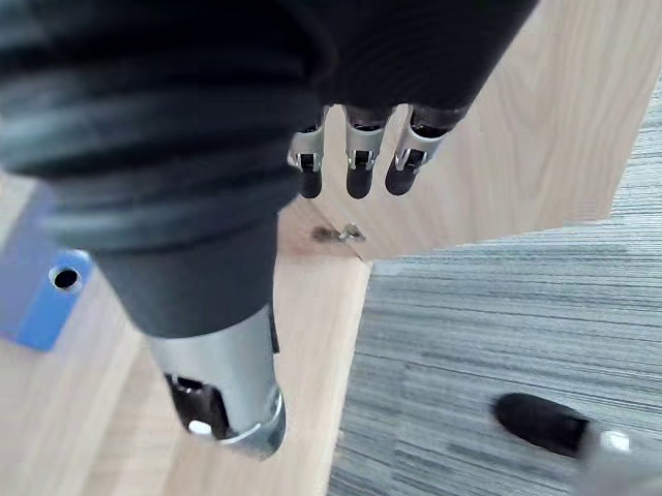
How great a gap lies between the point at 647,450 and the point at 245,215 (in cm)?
61.1

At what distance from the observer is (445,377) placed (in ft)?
1.840

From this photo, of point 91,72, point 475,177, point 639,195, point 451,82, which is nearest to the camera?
point 91,72

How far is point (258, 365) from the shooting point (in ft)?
0.299

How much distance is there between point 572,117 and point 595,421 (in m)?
0.418

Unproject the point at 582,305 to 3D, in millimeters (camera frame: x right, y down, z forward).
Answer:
(428, 75, 506)

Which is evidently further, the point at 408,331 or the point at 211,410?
the point at 408,331

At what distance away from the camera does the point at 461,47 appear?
6.0 centimetres

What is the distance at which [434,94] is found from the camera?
0.246ft

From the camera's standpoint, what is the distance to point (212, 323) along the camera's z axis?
76 mm

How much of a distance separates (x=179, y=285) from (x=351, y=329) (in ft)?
2.006

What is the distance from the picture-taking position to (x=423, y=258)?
0.680 m

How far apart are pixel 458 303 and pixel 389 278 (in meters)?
0.154

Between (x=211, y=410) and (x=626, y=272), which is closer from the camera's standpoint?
(x=211, y=410)

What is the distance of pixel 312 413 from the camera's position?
588mm

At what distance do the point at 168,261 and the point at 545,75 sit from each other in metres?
0.408

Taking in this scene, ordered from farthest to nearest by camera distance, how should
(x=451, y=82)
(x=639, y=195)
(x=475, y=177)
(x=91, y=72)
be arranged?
(x=639, y=195) → (x=475, y=177) → (x=451, y=82) → (x=91, y=72)

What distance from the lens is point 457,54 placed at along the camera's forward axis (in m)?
0.062

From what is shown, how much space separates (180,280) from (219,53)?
4.4 centimetres

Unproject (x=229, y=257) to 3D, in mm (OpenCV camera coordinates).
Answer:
(-20, 0, 68)

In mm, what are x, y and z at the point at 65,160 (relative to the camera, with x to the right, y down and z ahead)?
(-43, -17, 52)

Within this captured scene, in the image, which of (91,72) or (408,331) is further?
(408,331)

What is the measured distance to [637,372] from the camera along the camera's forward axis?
17.16 inches
